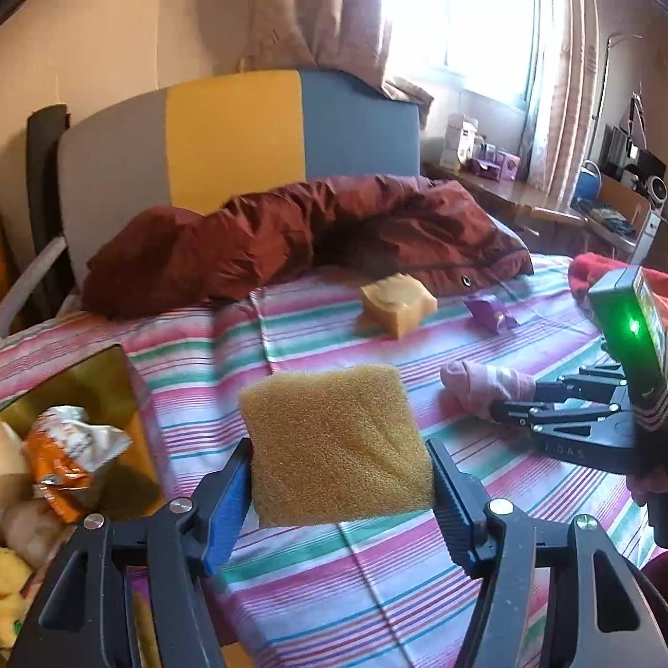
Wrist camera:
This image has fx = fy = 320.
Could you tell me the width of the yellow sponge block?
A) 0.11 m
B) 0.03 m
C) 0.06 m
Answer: C) 0.06 m
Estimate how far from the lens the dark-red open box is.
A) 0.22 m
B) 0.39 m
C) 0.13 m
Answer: A) 0.22 m
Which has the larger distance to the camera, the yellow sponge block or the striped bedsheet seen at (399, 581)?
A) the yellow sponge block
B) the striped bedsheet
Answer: B) the striped bedsheet
